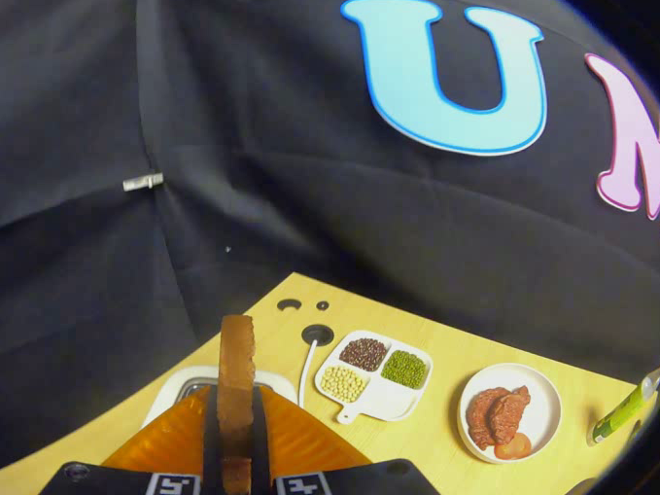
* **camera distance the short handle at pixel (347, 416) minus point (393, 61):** -7 centimetres
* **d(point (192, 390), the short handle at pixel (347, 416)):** 23 centimetres
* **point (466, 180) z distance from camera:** 49 centimetres
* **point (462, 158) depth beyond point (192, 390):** 25 centimetres
